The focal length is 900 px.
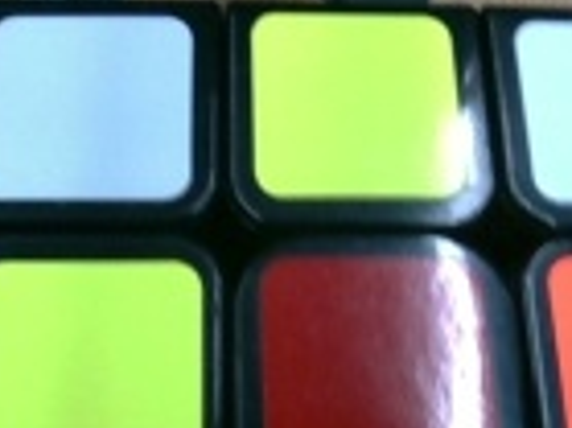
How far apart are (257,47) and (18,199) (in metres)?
0.018

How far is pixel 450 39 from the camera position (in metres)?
0.059

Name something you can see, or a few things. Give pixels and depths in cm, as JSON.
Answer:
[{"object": "scrambled puzzle cube", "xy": [364, 393], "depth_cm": 5.0}]

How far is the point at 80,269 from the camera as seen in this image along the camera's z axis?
52 mm

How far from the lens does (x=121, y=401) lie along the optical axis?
0.161 feet

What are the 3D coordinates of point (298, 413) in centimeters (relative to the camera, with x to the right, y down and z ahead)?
(0.1, 1.1, 4.9)

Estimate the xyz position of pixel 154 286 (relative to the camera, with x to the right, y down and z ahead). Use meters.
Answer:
(-0.008, 0.004, 0.052)

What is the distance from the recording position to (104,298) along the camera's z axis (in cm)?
5.1

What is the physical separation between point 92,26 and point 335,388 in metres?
0.028

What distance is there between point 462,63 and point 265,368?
2.4 centimetres

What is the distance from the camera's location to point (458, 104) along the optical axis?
0.058 m

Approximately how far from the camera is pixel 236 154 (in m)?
0.055

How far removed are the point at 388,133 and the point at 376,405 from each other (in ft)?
0.056

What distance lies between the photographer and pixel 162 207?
0.177 feet

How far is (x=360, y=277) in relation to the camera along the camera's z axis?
5.3 cm
